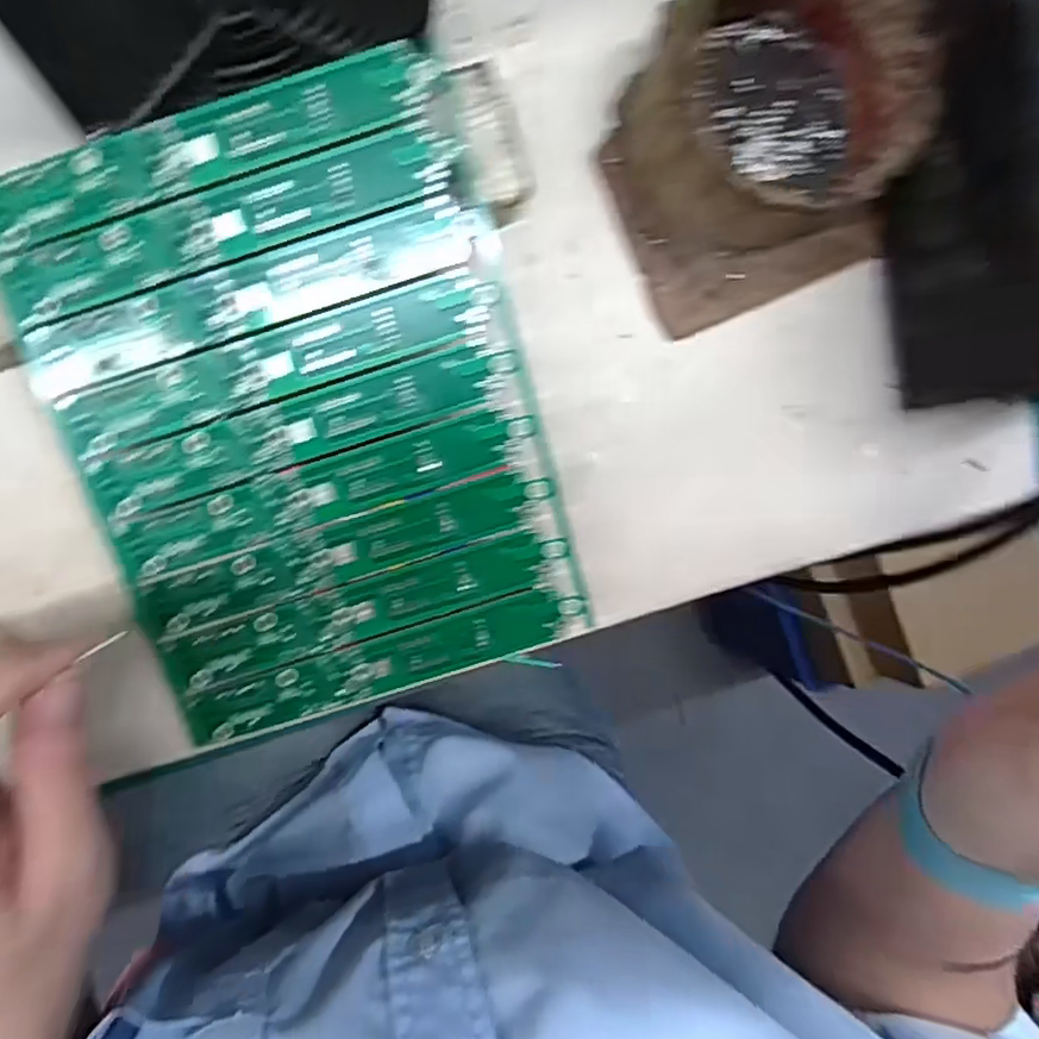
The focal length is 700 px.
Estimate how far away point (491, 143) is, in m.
0.232
